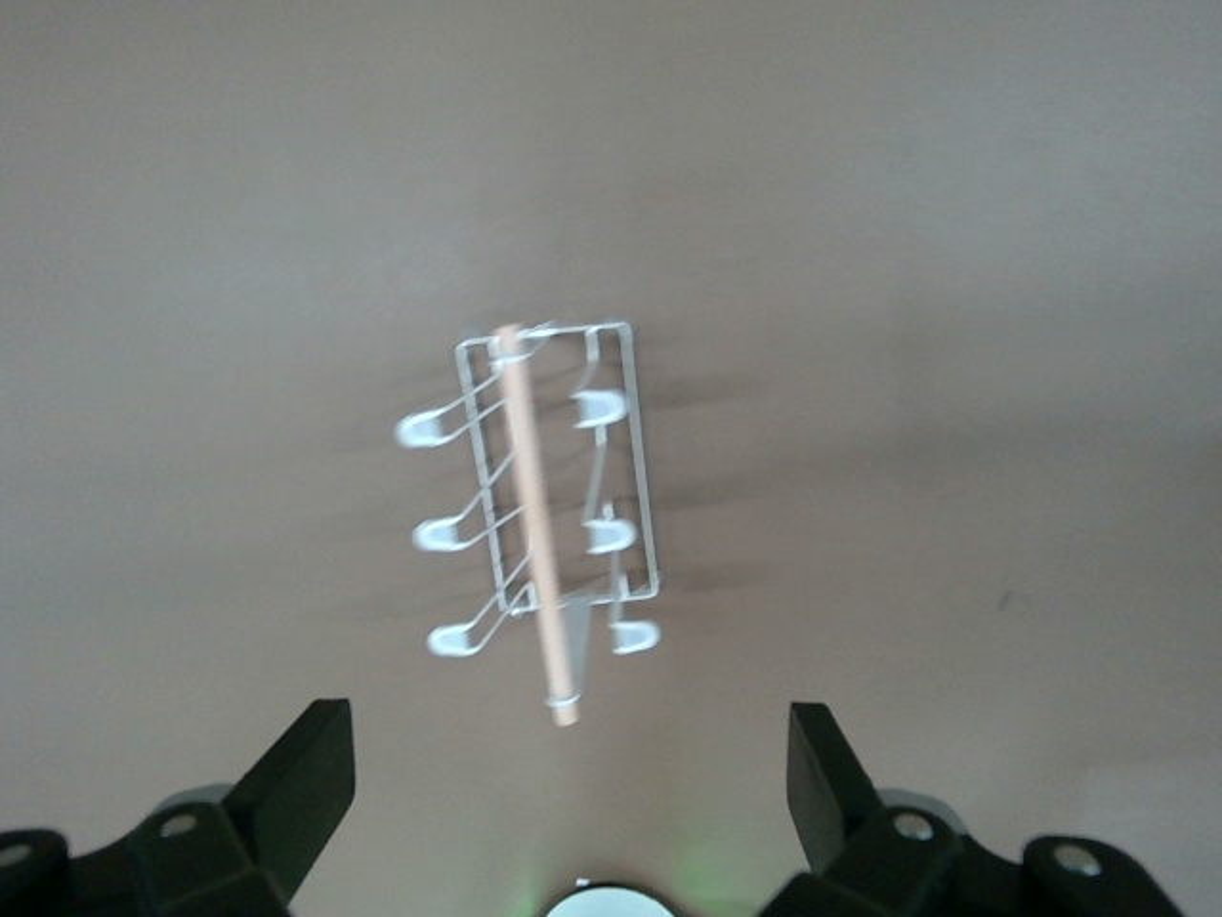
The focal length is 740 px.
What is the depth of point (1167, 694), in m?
0.65
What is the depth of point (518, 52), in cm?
53.7
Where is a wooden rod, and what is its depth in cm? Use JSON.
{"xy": [516, 377], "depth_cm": 41.3}
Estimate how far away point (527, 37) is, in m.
0.54
